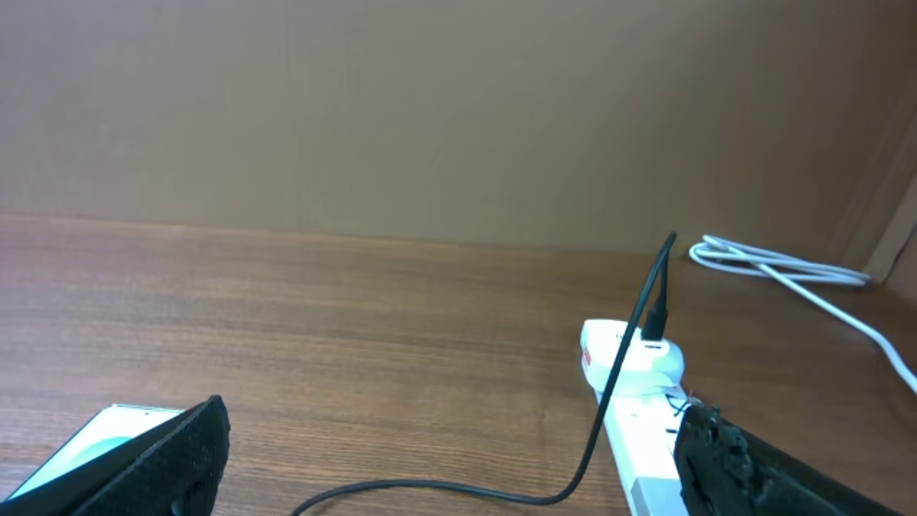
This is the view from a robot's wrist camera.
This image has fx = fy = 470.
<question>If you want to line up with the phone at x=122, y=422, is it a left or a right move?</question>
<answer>Easy: left.</answer>
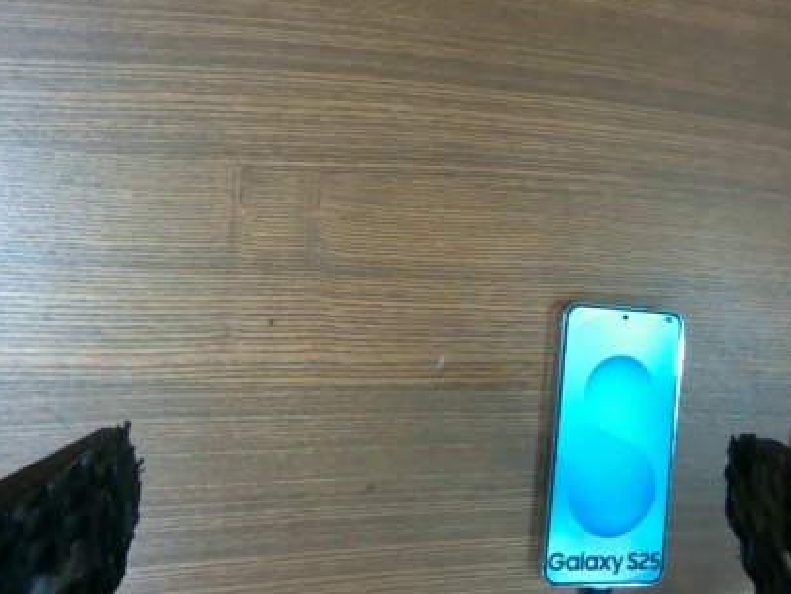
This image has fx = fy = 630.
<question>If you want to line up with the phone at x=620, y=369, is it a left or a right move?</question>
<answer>Easy: right.</answer>
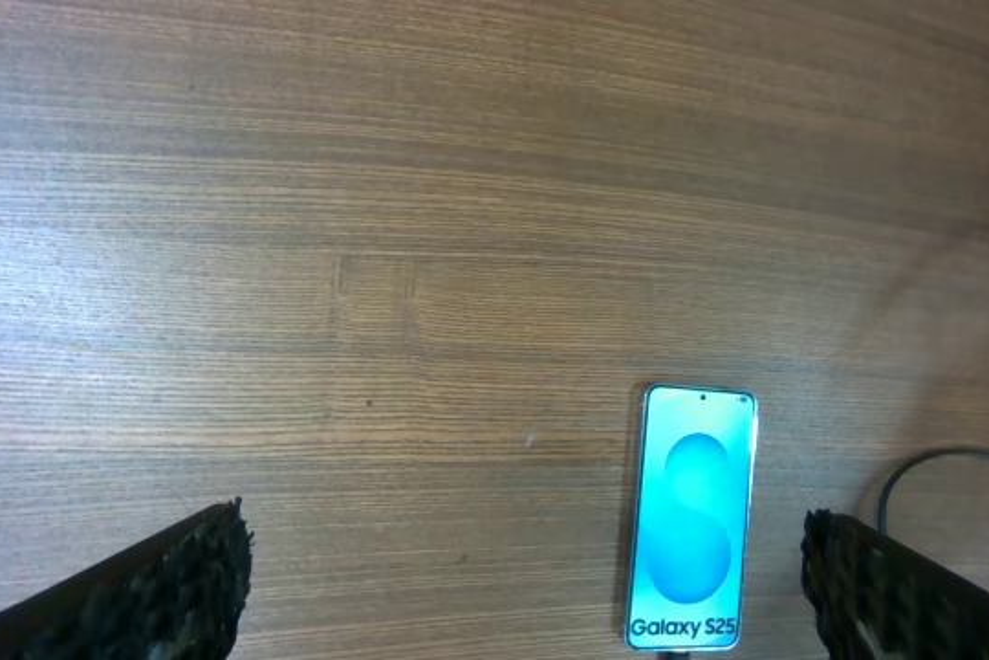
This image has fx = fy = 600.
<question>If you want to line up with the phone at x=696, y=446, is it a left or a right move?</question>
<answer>Easy: right.</answer>
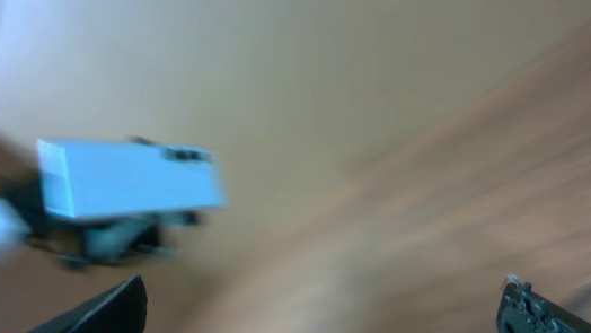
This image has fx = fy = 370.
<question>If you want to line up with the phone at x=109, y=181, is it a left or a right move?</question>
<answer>Easy: left.</answer>
